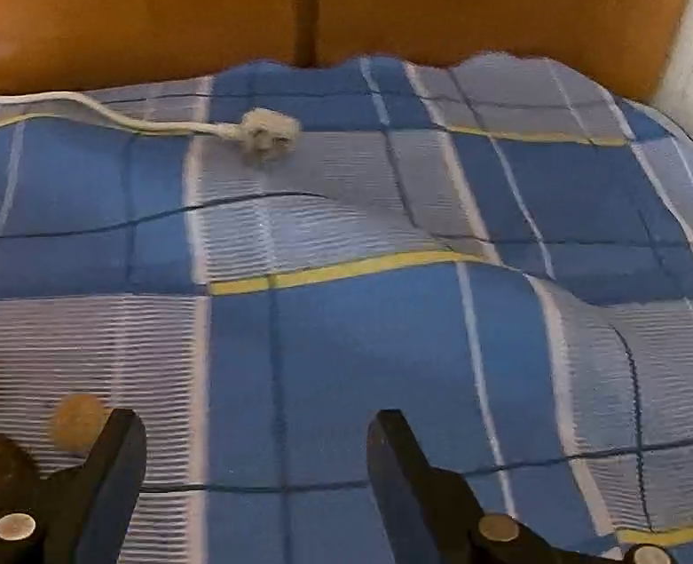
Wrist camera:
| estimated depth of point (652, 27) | 44.1cm |
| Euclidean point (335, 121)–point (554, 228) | 16.8cm |
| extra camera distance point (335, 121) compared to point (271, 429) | 14.8cm |
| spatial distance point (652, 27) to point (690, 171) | 17.9cm |
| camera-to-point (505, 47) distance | 44.7cm |
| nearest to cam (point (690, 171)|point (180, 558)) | point (180, 558) |
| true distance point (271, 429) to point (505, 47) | 39.2cm |
